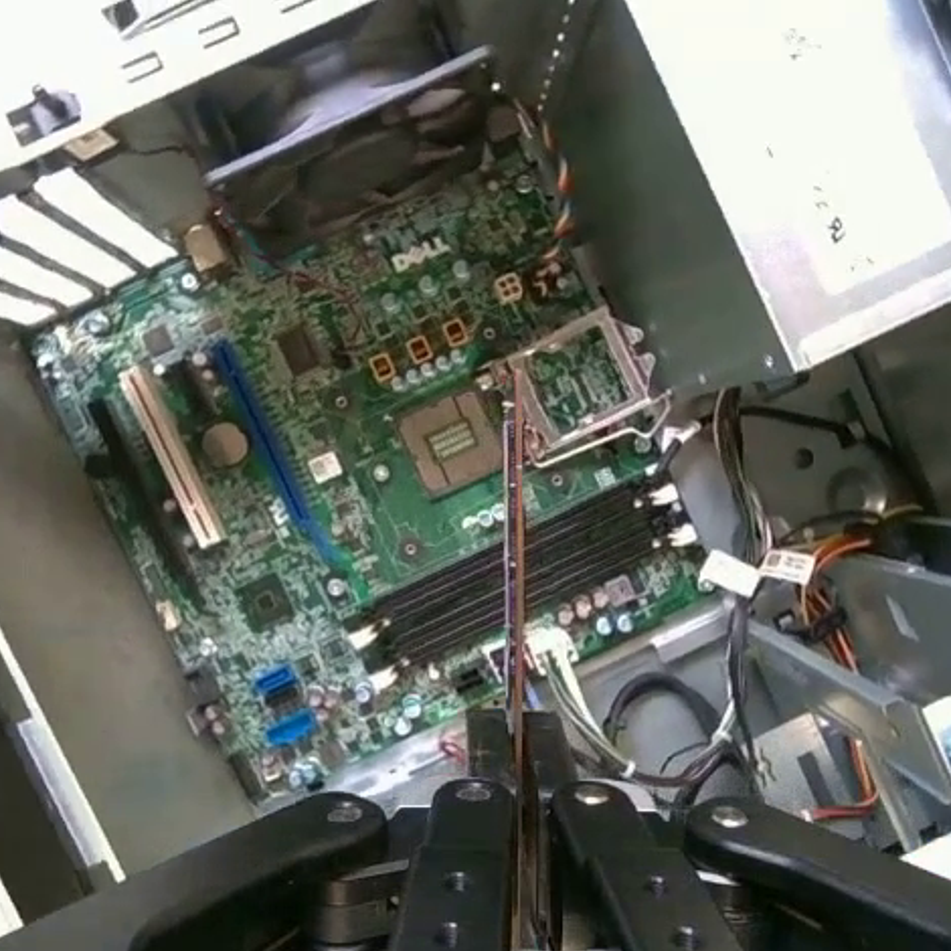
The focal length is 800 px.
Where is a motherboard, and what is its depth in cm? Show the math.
Position in the image: (284, 425)
Endpoints: (132, 561), (637, 339)
Size in the image = √((637 - 132)² + (561 - 339)²) = 552 px
True size ≈ 25.0 cm
Distance = focal length · true size / size in the image = 800 · 25.0 / 552 = 36.2 cm
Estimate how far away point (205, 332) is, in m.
0.364
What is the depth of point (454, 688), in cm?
36.5
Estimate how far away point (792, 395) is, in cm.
38.4
